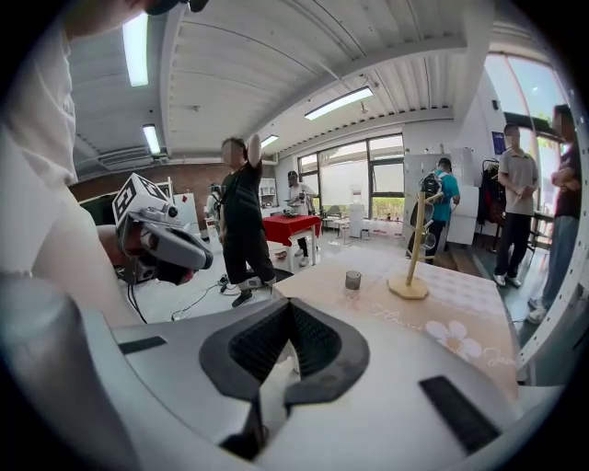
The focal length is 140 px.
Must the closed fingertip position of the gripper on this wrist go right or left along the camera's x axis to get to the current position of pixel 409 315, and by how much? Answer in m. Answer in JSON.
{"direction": "right", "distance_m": 0.341}

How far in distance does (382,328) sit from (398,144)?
3917 millimetres

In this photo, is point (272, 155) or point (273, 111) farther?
point (272, 155)

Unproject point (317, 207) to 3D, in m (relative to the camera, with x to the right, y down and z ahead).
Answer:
(0.810, -0.876, 4.614)

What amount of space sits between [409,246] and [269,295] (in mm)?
2270

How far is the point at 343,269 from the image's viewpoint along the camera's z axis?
60.4 centimetres

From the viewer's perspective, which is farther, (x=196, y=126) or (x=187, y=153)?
(x=187, y=153)

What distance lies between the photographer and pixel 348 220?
337.4cm

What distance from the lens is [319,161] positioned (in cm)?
420.7

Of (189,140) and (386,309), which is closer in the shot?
(386,309)

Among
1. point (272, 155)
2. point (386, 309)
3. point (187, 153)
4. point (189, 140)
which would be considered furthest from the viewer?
point (272, 155)

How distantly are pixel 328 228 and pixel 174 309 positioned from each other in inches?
156.21

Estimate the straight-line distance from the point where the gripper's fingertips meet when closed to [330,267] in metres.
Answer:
0.56

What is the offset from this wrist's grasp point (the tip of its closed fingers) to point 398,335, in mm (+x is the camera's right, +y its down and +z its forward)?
(271, 204, 146)

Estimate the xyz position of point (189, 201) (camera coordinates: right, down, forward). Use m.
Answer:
(-2.818, -0.871, 3.180)

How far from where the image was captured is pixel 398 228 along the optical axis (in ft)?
8.81

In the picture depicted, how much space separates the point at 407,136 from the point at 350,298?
3.52 meters

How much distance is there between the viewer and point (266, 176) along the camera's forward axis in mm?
5102

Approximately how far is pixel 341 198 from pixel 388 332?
4063 mm

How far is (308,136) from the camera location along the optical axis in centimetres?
365.7

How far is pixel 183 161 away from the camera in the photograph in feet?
10.25

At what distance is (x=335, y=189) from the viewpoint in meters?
4.04

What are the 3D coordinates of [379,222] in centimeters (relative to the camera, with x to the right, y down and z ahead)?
(201.7, -26.4, 297.4)

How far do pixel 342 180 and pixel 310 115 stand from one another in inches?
87.54

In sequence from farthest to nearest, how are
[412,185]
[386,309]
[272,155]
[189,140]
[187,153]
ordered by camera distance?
[272,155] → [187,153] → [189,140] → [412,185] → [386,309]

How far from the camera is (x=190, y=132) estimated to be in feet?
7.55

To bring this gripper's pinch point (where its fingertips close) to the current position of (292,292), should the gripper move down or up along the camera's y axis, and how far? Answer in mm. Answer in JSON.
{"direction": "down", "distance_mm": 160}
